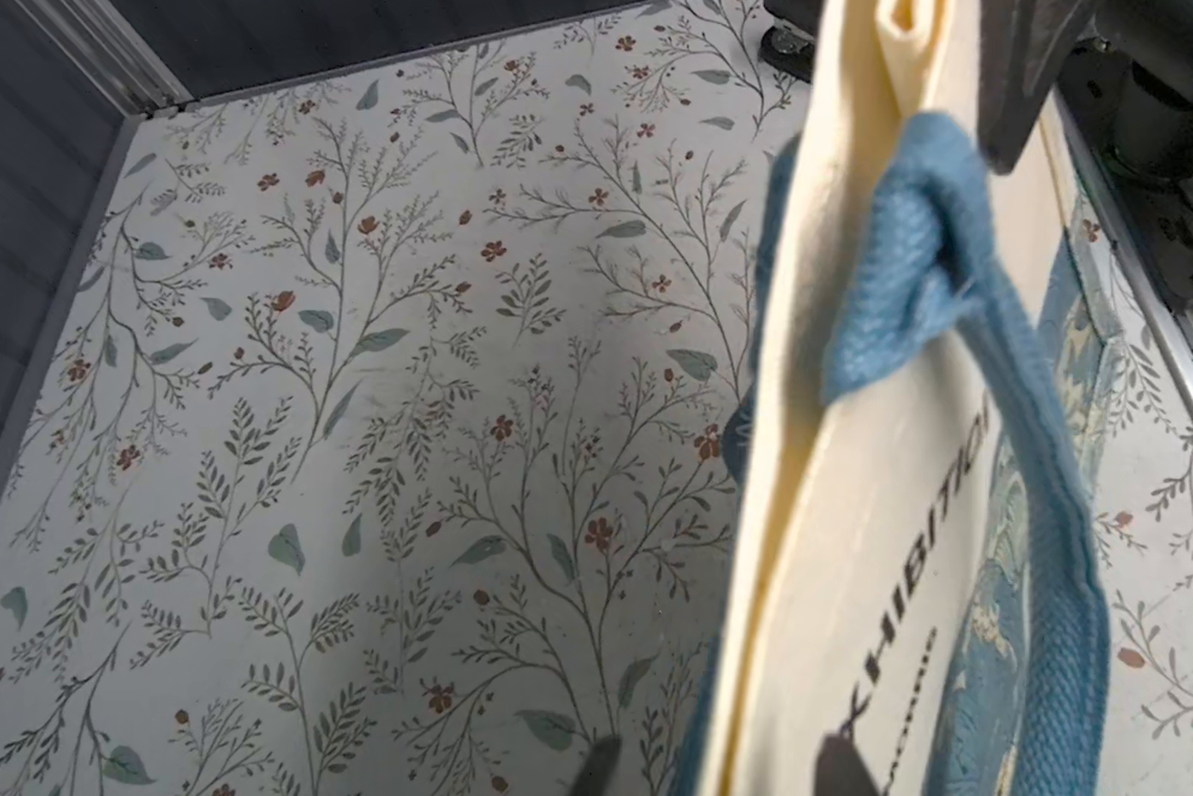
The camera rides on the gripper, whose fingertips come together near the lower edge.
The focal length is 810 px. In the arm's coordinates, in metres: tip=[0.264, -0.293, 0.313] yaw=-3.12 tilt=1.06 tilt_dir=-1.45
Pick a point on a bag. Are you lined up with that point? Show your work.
Bag: at (905, 256)
Where the gripper would land if lowered vertically: (718, 774)
Offset right in the picture ~ 0.027 m
Offset up in the picture ~ 0.050 m
Picture right, in the arm's axes = (cos(yaw), sin(yaw)) = (cos(-3.12), sin(-3.12)) = (-1.000, -0.022)
Picture up, in the arm's axes = (-sin(yaw), cos(yaw)) = (0.022, -1.000)
Move = offset right * picture right + offset up * picture up = 0.027 * (-1.000, -0.022) + 0.050 * (0.022, -1.000) = (-0.026, -0.051) m
Target = tip + move = (0.264, -0.293) + (-0.026, -0.051) = (0.238, -0.344) m
Length of the move = sqrt((-0.026)**2 + (-0.051)**2) = 0.057 m
Lined up (within 0.02 m)? 0.057 >= 0.02, so no
